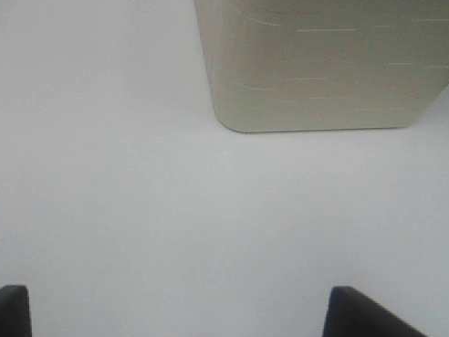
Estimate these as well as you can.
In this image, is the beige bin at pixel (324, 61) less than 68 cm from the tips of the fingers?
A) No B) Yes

B

